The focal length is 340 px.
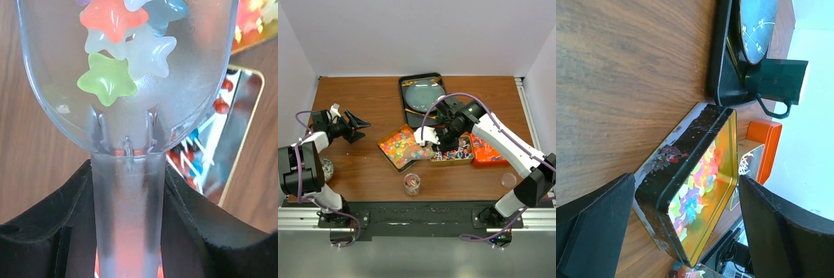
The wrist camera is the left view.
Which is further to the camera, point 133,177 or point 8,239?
point 133,177

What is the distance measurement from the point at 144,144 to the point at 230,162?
0.259 metres

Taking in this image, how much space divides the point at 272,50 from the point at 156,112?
26.2cm

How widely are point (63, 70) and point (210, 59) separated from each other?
0.143 ft

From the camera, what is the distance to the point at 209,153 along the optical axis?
13.46 inches

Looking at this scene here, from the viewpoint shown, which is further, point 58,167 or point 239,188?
point 239,188

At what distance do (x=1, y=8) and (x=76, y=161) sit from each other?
161mm

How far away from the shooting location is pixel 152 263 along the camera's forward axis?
0.124 metres

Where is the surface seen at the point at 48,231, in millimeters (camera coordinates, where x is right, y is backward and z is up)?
(-20, -73, -20)

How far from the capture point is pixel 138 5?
88mm

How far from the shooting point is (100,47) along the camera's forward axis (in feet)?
0.304

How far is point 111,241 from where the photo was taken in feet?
0.389

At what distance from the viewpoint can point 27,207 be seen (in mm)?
367

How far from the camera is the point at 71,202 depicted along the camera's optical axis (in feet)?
0.310

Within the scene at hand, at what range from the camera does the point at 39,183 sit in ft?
1.167

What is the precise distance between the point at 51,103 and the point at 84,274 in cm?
5.0

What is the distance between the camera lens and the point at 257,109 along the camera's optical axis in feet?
1.139

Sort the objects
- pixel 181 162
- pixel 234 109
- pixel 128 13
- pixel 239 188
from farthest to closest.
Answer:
pixel 239 188, pixel 181 162, pixel 234 109, pixel 128 13

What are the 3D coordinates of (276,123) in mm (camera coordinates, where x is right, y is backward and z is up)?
(145, -355, 16)

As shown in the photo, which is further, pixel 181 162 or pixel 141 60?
pixel 181 162

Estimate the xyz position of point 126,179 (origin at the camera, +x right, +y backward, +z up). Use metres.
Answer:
(-0.004, -0.111, -0.013)

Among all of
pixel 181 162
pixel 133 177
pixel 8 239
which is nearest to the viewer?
pixel 8 239

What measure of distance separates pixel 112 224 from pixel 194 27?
0.070 m
